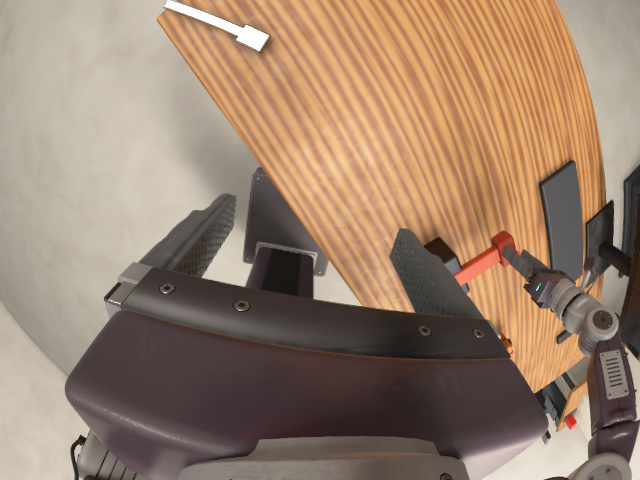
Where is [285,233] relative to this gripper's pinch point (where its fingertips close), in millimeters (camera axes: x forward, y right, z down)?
(1019, -147, -20)

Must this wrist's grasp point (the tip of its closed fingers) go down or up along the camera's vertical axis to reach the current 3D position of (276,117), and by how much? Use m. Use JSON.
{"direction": "up", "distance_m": 0.234}

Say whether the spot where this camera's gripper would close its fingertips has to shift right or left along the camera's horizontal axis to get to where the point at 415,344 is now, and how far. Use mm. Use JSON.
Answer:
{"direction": "right", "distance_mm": 27}

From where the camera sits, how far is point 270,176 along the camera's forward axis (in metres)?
0.564

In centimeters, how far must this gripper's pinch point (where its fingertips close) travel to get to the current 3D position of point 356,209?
42.4

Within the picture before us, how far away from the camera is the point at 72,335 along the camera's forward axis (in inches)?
73.95

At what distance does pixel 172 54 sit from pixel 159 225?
3.102 ft

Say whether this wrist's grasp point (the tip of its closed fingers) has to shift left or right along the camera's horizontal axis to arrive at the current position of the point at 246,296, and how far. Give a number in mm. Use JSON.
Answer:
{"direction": "left", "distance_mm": 17}

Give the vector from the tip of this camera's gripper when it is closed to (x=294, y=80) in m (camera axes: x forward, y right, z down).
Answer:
(0.294, -0.047, -0.301)

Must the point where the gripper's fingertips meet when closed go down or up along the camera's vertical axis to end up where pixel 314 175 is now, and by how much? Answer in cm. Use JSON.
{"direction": "up", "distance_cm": 12.4}

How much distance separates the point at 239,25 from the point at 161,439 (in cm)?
60.1

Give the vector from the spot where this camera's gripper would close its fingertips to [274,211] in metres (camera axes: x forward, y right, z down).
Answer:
(0.975, -0.189, -0.112)

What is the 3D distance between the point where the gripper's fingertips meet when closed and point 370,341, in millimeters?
126

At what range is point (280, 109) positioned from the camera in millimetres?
504

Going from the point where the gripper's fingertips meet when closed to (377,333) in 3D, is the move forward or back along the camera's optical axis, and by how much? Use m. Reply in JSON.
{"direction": "back", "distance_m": 0.117}

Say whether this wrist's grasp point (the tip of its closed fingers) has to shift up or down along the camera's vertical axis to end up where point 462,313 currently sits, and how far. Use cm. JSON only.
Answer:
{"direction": "down", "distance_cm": 3.9}

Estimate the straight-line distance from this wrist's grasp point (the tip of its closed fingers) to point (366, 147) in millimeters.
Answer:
410

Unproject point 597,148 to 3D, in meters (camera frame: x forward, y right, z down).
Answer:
(0.515, 0.847, -0.279)

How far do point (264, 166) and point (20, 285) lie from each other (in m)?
3.206

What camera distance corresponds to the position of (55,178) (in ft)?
4.104
